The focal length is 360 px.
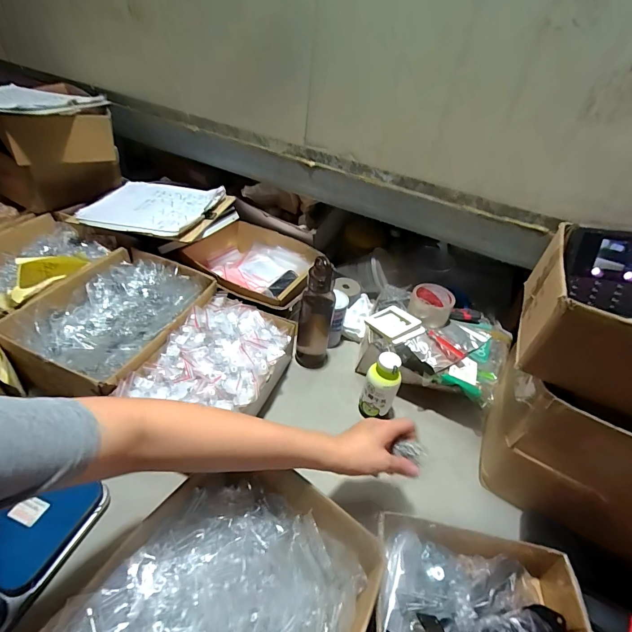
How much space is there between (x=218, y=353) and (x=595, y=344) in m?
0.536

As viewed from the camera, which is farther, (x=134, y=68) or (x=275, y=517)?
(x=134, y=68)

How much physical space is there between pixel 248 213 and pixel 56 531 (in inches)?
27.63

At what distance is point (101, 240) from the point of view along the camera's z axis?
2.650ft

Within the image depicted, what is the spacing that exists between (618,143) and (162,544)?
0.834 meters

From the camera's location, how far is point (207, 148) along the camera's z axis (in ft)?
2.614

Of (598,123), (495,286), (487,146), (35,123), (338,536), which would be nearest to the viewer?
(338,536)

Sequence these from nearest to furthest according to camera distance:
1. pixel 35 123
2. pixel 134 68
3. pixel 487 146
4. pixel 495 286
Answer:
pixel 487 146 → pixel 35 123 → pixel 134 68 → pixel 495 286

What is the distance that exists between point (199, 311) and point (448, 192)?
0.515m

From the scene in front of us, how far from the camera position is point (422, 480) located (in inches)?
24.58

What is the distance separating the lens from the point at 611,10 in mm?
470

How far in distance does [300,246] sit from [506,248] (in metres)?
0.457

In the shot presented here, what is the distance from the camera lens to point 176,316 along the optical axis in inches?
25.69

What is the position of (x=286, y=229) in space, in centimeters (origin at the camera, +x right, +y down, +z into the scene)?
(-7.3, -21.5, 89.1)

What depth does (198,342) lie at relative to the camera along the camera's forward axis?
64.0cm

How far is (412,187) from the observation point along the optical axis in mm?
696

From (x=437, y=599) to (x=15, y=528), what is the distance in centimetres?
54.0

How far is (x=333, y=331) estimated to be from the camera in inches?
31.23

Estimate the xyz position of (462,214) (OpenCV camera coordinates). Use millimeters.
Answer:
(278, -193, 680)

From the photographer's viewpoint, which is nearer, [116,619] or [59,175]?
[116,619]

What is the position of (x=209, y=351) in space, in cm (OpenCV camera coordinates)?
(-19.0, 6.4, 63.8)

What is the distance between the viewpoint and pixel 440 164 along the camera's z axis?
2.309 ft

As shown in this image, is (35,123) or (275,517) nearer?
(275,517)
